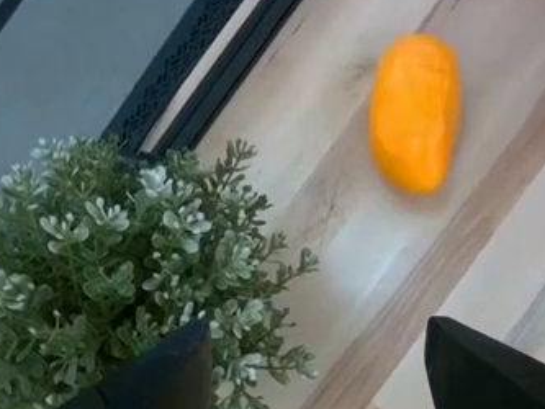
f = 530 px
If a portrait-mode effect kept the foreground crisp and blurred the background, which of the bushy potted plant or the orange pepper at pixel (414,108) would end up sharper?
[A] the bushy potted plant
[B] the orange pepper
=> A
In a mirrored, selfie-style preview of this shot, which way from the bushy potted plant is the orange pepper at pixel (414,108): left or right?
[A] left
[B] right
=> A
From the camera's view, which way should the orange pepper at pixel (414,108) not be slid if it is meant to get closer to the bushy potted plant sideways: left or right?
[A] right
[B] left
=> A
If a banner gradually covered the image from the bottom up, which of the bushy potted plant or the orange pepper at pixel (414,108) would be hidden first?
[A] the orange pepper
[B] the bushy potted plant
=> B
If the camera moved only as far as the orange pepper at pixel (414,108) is away, would it still fall short of the bushy potted plant?
[A] no
[B] yes
=> A
